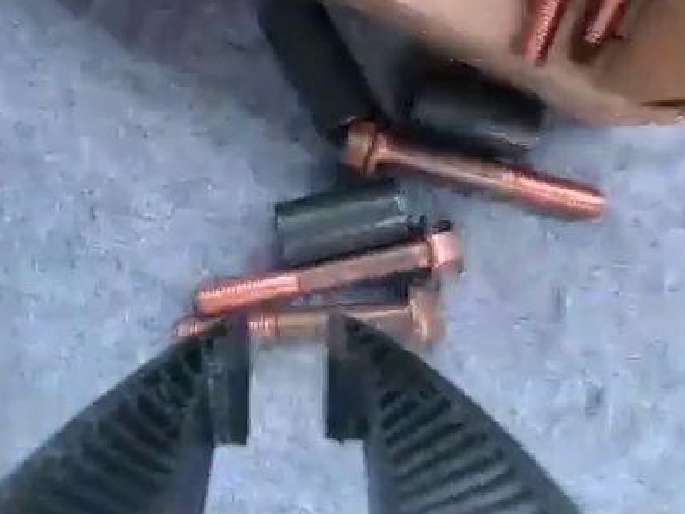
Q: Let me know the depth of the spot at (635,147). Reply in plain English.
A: The photo places the spot at (635,147) at a depth of 23.1 centimetres.
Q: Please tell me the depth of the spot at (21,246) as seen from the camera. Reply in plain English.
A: Measured from the camera, the spot at (21,246) is 23.4 centimetres away.
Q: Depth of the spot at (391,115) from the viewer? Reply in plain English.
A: Along the camera's viewing axis, the spot at (391,115) is 22.9 centimetres out.
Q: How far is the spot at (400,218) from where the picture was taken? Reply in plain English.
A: The spot at (400,218) lies at roughly 22.0 centimetres from the camera.
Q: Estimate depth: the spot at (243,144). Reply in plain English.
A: In camera coordinates, the spot at (243,144) has a depth of 23.0 centimetres.
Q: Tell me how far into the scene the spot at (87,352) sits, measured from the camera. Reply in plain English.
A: From where the picture was taken, the spot at (87,352) is about 23.7 centimetres away.
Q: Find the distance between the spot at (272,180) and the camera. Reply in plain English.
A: The depth of the spot at (272,180) is 23.2 centimetres.
